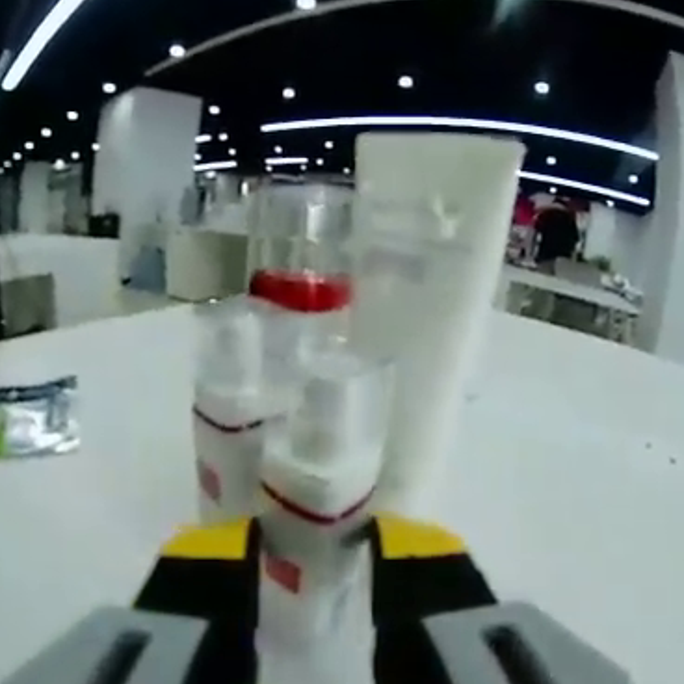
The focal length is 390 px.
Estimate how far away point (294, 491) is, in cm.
9.0
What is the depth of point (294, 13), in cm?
224.0
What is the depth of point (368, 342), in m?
0.133
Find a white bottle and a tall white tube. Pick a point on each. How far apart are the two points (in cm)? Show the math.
White bottle: at (231, 407), depth ≈ 12.2 cm
Tall white tube: at (420, 309), depth ≈ 12.0 cm
Offset in the image plane ≈ 6.8 cm
Depth offset = 12.2 - 12.0 = 0.2 cm
Total distance = sqrt(offset in the image plane^2 + depth offset^2) = sqrt(6.8^2 + 0.2^2) = 6.8 cm
